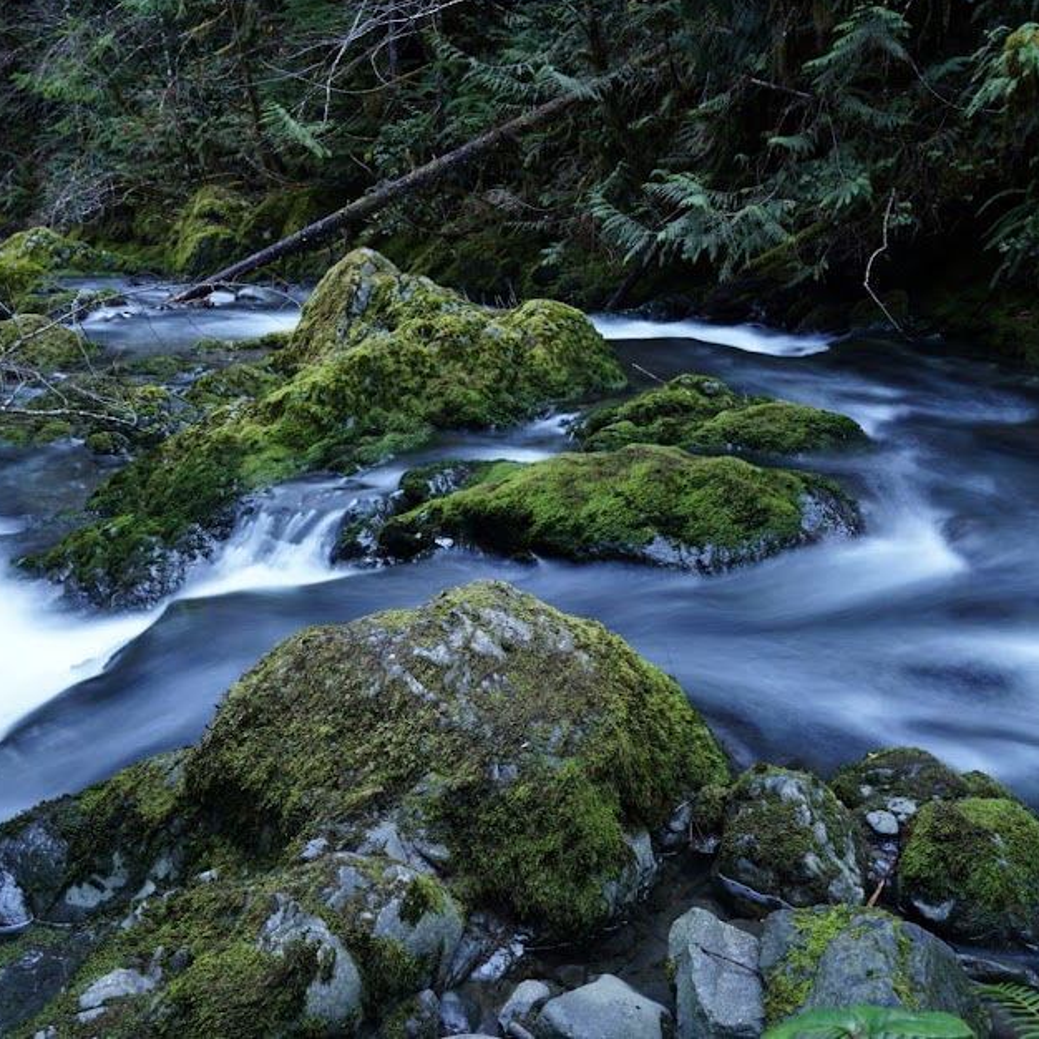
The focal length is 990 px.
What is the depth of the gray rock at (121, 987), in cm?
243.9
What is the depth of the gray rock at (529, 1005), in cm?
265.0
